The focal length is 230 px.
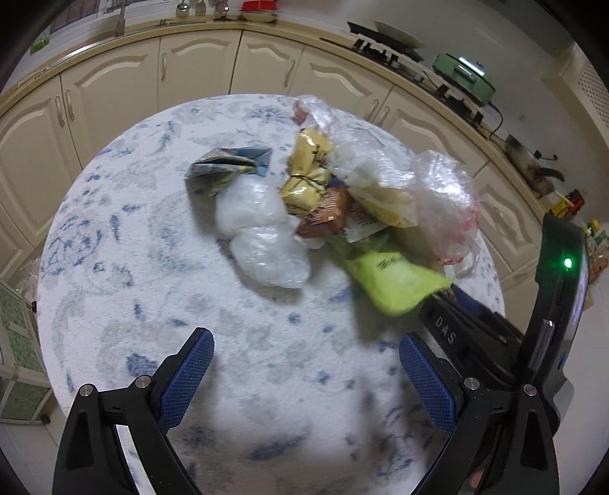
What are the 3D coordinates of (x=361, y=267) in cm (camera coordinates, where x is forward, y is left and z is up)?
(16.8, -4.1, -0.1)

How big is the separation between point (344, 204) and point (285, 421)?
153mm

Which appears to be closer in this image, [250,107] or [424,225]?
[424,225]

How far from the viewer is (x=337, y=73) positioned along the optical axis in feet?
2.16

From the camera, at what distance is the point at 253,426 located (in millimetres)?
118

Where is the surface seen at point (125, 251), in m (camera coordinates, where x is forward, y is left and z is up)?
(0.144, 0.138, 0.011)

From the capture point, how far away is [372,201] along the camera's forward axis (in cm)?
16.4

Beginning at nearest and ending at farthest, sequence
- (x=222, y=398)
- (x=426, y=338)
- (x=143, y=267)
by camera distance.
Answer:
(x=222, y=398), (x=143, y=267), (x=426, y=338)

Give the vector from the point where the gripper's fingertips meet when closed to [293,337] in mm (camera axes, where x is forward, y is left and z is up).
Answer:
(24, 7, -13)

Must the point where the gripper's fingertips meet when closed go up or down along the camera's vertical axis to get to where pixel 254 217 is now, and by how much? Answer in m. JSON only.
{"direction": "up", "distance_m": 0.065}

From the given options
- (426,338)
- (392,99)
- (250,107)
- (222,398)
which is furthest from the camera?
(392,99)

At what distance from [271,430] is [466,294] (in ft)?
0.63

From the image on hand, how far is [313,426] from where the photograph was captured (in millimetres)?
127

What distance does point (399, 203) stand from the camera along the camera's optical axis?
0.532 ft

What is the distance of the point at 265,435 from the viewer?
117mm

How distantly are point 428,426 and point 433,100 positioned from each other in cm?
82.9

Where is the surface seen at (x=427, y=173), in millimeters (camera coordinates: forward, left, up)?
(155, -96, 72)

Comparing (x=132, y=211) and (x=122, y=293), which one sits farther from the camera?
(x=132, y=211)

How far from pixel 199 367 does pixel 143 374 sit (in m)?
0.06

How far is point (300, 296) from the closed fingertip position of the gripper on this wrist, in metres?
0.04

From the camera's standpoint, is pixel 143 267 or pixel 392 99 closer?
pixel 143 267

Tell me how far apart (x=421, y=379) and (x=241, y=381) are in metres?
0.10

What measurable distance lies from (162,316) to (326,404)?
0.404 feet

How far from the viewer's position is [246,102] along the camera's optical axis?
11.54 inches

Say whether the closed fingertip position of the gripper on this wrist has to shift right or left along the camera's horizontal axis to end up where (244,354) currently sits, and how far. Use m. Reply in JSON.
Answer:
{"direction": "left", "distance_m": 0.038}

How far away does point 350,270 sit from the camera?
0.605 feet

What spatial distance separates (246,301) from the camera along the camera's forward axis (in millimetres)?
157
